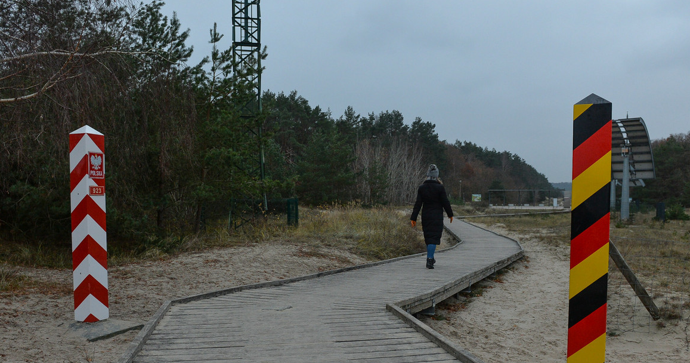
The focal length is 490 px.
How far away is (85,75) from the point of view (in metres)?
5.58

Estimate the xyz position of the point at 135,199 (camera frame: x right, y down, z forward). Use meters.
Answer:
(-4.69, 0.39, 11.03)

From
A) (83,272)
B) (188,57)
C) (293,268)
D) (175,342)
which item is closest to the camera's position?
(175,342)

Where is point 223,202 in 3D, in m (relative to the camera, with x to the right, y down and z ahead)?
(-3.77, 0.64, 15.29)

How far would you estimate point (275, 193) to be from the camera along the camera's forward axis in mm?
20336

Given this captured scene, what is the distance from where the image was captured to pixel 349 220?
15819mm

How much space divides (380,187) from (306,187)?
7363mm

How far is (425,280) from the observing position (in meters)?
8.40

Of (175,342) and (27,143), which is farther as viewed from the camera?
(27,143)

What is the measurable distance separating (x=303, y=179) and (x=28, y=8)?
3263 cm

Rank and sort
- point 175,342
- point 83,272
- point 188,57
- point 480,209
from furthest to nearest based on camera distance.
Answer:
point 480,209 → point 188,57 → point 83,272 → point 175,342

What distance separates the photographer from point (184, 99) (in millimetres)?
9363

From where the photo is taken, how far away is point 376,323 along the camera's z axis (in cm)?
521

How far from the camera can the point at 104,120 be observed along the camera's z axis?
7.49m

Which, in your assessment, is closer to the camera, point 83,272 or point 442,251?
point 83,272

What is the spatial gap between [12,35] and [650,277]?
11.1 m

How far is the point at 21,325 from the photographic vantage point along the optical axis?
539 cm

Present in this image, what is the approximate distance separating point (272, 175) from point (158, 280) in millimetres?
26799

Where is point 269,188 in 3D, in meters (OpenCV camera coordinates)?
(-2.21, 0.20, 14.53)

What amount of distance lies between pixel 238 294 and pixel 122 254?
221 inches

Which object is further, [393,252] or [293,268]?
[393,252]

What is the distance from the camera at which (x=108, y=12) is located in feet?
19.8

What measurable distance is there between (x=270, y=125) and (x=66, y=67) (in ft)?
134
